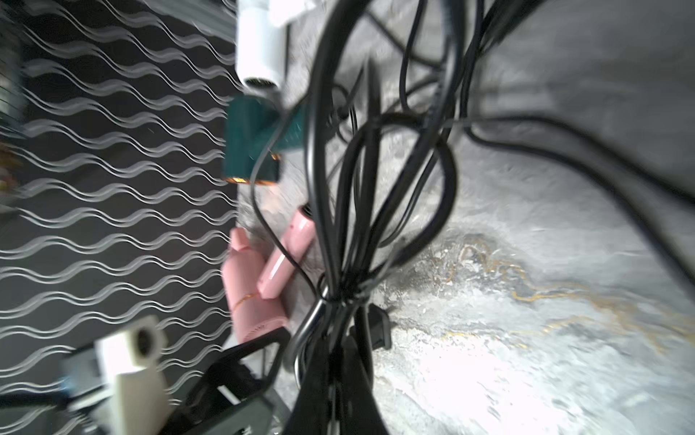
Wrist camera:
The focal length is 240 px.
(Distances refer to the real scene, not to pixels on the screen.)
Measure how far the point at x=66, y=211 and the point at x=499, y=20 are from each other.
59.0 cm
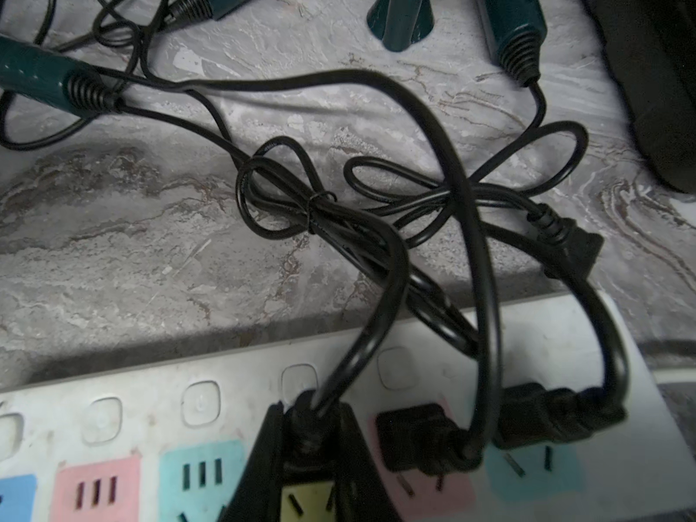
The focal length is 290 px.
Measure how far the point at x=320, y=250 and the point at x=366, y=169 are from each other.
6.3 cm
